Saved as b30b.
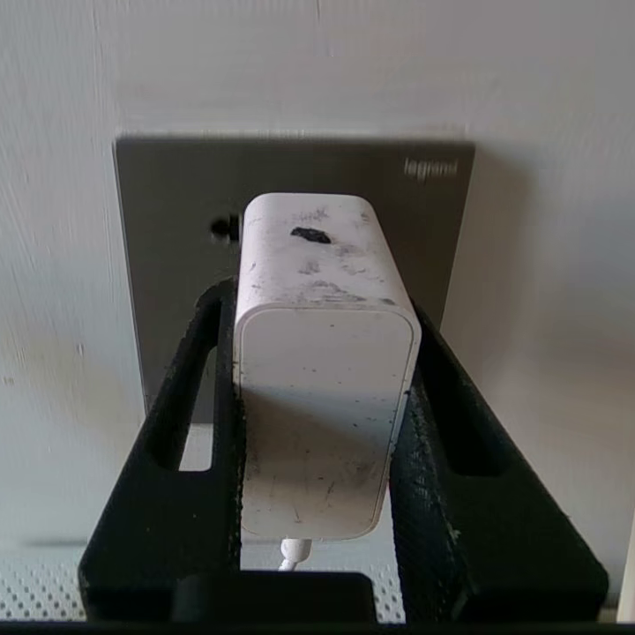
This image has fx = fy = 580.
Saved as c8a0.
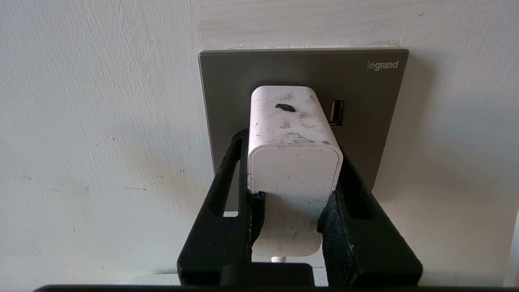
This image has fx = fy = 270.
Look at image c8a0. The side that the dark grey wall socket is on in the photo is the right.
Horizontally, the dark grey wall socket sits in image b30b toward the left.
